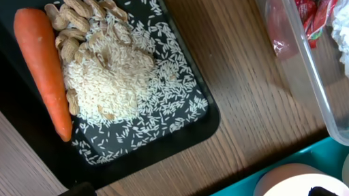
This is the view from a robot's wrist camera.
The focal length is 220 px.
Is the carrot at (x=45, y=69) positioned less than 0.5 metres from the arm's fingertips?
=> yes
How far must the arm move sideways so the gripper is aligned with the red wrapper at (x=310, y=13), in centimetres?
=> right 10.3 centimetres
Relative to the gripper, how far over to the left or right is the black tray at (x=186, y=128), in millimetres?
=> left 18 millimetres
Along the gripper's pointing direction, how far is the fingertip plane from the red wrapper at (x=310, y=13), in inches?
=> 6.3 inches
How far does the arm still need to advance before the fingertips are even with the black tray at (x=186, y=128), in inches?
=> 6.2 inches
